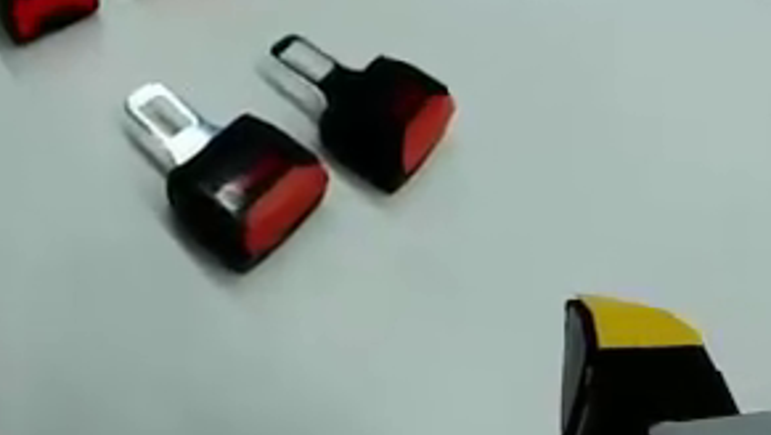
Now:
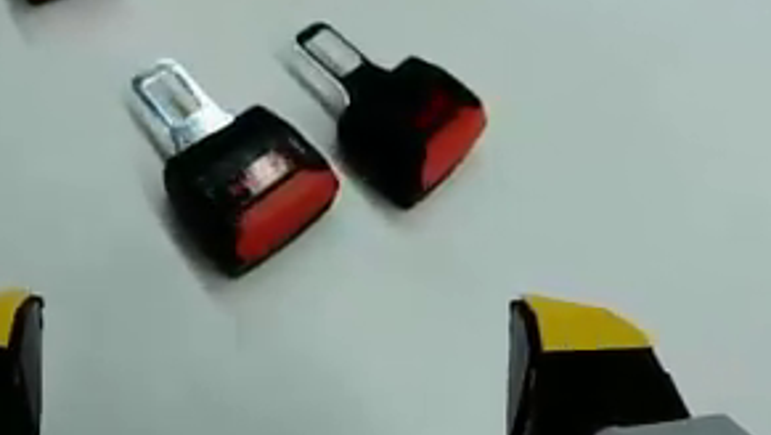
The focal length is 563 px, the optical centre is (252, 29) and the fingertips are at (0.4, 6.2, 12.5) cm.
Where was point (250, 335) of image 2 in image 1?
[258, 329]
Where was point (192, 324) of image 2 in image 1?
[202, 324]
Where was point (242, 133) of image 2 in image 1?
[235, 140]
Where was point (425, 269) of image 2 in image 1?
[414, 250]
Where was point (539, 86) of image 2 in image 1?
[500, 75]
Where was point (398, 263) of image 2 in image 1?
[389, 247]
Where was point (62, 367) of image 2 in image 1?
[84, 375]
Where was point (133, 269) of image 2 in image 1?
[142, 276]
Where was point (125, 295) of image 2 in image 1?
[140, 302]
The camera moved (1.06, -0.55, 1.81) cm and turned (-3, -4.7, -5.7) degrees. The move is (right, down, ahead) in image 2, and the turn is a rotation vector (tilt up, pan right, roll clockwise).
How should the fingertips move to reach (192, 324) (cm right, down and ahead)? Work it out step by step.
Match in image 1: (202, 324)
Lens distortion: large, but it mostly cancels out here
With the camera's turn undone = (202, 324) rotated by (3, 4.7, 5.7) degrees = (222, 282)
Shift in y = 282 − 324 = -42 px
Pixels from centre = 282 − 29 = 253 px
Depth = (focal length × move down − pixels from centre × move ahead) ÷ shift = (563 × (-0.55) − 253 × 1.81) ÷ (-42) = (-309.65 − 457.93) ÷ (-42) = -767.58 ÷ (-42) = 18.3 cm
Right of the camera ≈ -2.2 cm
Down from the camera ≈ 10.7 cm
Offset = (right, down, depth) − fingertips = (-2.2, 10.7, 18.3) − (0.4, 6.2, 12.5) = (-2.6, 4.5, 5.8) cm
Between the fingers? no
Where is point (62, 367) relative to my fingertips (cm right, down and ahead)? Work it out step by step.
Match in image 1: (84, 375)
Lens distortion: large, but it mostly cancels out here
With the camera's turn undone = (84, 375) rotated by (3, 4.7, 5.7) degrees = (107, 313)
Shift in y = 313 − 367 = -54 px
Pixels from centre = 313 − 29 = 284 px
Depth = (focal length × move down − pixels from centre × move ahead) ÷ shift = (563 × (-0.55) − 284 × 1.81) ÷ (-54) = (-309.65 − 514.04) ÷ (-54) = -823.69 ÷ (-54) = 15.3 cm
Right of the camera ≈ -6.2 cm
Down from the camera ≈ 11.0 cm
Offset = (right, down, depth) − fingertips = (-6.2, 11.0, 15.3) − (0.4, 6.2, 12.5) = (-6.6, 4.8, 2.8) cm
Between the fingers? no
